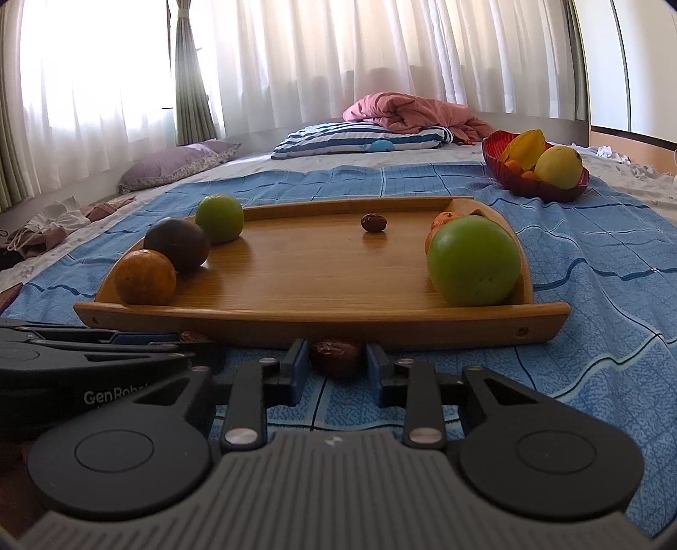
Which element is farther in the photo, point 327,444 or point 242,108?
point 242,108

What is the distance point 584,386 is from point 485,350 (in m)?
0.064

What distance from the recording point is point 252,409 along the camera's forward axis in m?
0.067

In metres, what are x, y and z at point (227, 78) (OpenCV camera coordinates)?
(-0.638, -1.134, 1.548)

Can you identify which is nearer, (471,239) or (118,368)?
(118,368)

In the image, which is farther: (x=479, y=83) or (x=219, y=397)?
(x=479, y=83)

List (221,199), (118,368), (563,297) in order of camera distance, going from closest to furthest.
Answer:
1. (118,368)
2. (563,297)
3. (221,199)

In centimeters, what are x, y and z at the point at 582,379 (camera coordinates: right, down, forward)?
(11.9, 5.3, 11.1)

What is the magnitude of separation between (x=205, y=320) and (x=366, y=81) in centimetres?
168.3

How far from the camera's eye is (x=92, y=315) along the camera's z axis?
0.209 meters

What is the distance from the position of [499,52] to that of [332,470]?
75.43 inches

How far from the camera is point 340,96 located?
1537 mm

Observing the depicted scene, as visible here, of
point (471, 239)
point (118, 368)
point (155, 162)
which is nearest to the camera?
point (118, 368)

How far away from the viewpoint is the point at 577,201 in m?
0.399

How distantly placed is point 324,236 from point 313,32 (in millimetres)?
1649

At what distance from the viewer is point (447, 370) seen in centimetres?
15.4

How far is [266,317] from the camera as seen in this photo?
0.175 meters

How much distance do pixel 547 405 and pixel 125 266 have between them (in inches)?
10.14

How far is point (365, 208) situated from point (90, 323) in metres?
0.330

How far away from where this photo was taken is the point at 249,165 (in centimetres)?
119.1

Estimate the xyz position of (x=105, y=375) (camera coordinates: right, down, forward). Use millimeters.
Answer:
(-67, 31, 70)

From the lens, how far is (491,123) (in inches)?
56.30

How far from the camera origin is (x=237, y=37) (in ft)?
4.585
